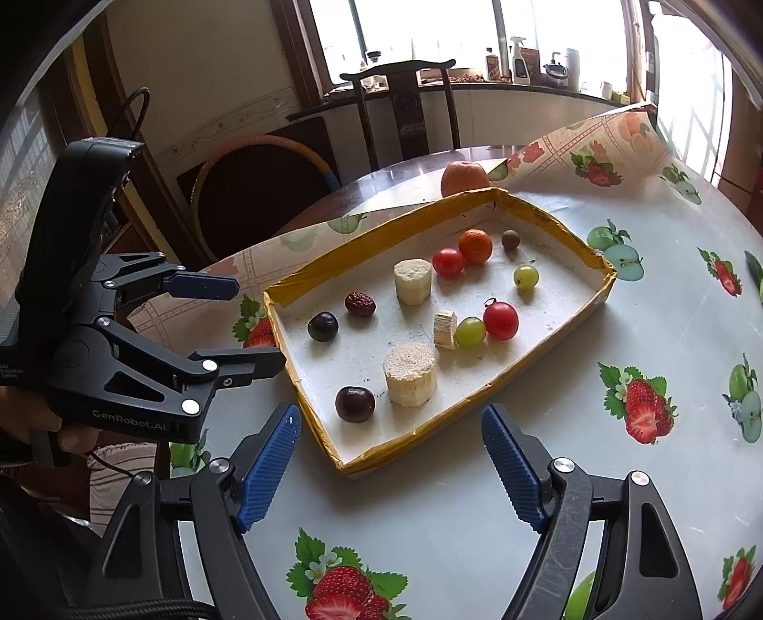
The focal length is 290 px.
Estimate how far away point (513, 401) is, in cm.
20.3
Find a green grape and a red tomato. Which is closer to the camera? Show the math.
Green grape: pixel (470, 332), depth ≈ 22.3 cm
Red tomato: pixel (446, 261), depth ≈ 27.6 cm
Compare the depths: 22.3 < 27.6
Answer: green grape
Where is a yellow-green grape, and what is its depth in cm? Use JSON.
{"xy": [525, 276], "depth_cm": 25.3}
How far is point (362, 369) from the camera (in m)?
0.24
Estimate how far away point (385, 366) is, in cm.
20.5
